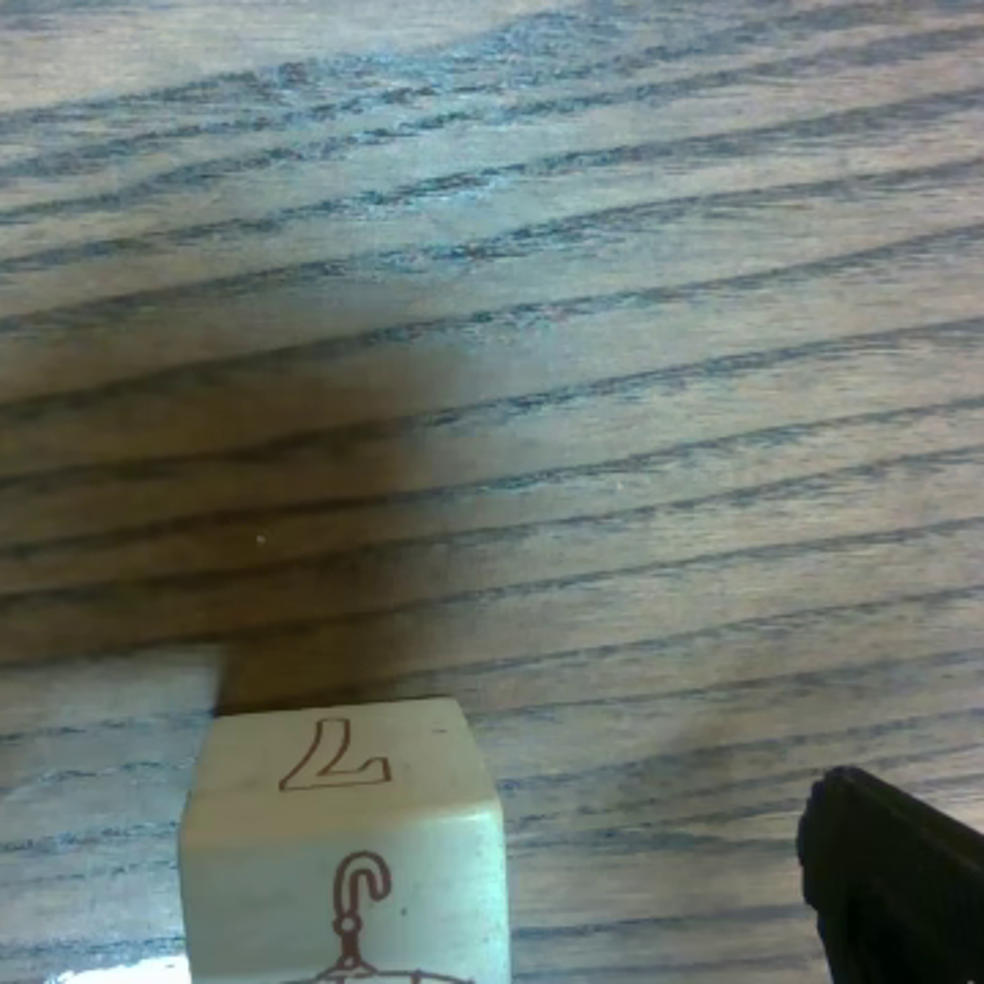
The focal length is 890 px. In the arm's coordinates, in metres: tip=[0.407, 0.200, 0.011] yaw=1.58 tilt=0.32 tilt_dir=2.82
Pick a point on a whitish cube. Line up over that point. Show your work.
Whitish cube: pixel (343, 821)
Spot straight below the gripper: (377, 812)
Error right in the image ≈ -0.004 m
Error up in the image ≈ 0.006 m
Image right, in the arm's axes = (cos(yaw), sin(yaw)) = (cos(1.58), sin(1.58)) = (-0.009, 1.000)
Image up, in the arm's axes = (-sin(yaw), cos(yaw)) = (-1.000, -0.009)
Move = error right × image right + error up × image up = -0.004 × (-0.009, 1.000) + 0.006 × (-1.000, -0.009) = (-0.006, -0.004) m
Target = tip + move = (0.407, 0.200) + (-0.006, -0.004) = (0.401, 0.196) m
Distance to move = √((-0.006)² + (-0.004)²) = 0.007 m
Lined up to begin with (within 0.02 m)? 0.007 < 0.02, so yes
